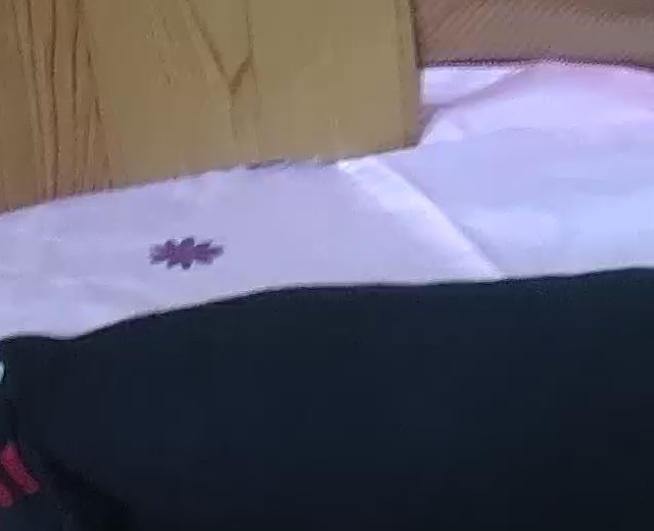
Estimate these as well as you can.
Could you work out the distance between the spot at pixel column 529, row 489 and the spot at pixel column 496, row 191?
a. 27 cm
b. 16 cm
a. 27 cm
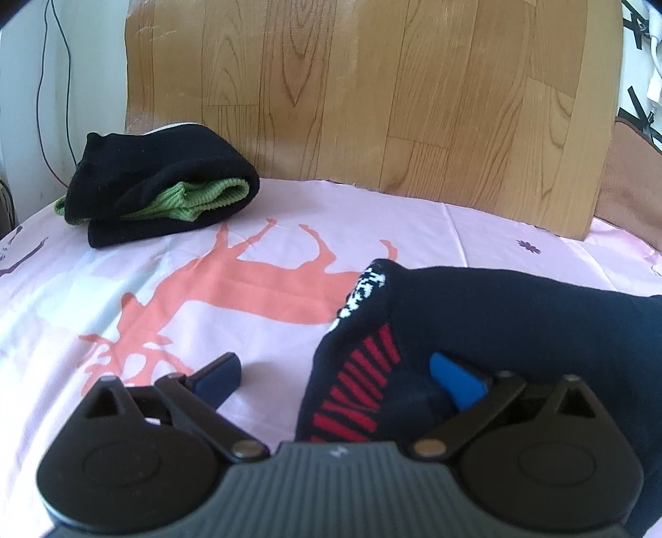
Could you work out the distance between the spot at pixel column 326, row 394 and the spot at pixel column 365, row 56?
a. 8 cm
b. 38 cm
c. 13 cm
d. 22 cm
b. 38 cm
